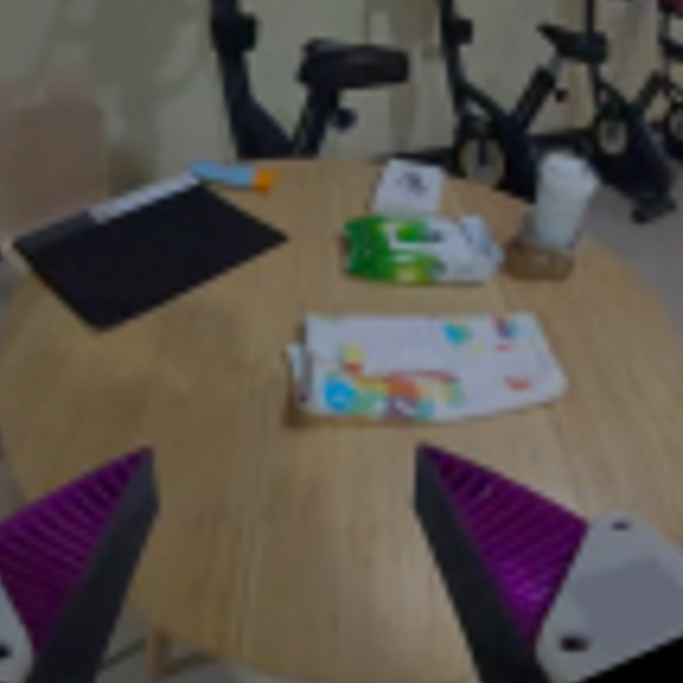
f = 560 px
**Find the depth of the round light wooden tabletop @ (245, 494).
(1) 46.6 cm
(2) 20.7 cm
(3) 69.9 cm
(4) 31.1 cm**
(1) 46.6 cm

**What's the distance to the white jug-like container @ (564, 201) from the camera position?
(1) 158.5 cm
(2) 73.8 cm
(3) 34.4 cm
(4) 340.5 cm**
(2) 73.8 cm

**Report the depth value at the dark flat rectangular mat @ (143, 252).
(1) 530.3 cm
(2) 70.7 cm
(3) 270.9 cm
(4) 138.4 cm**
(2) 70.7 cm

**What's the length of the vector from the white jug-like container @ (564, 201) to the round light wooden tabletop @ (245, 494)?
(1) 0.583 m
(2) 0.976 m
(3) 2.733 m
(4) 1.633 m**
(1) 0.583 m

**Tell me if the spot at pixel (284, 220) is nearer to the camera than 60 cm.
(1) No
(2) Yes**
(1) No

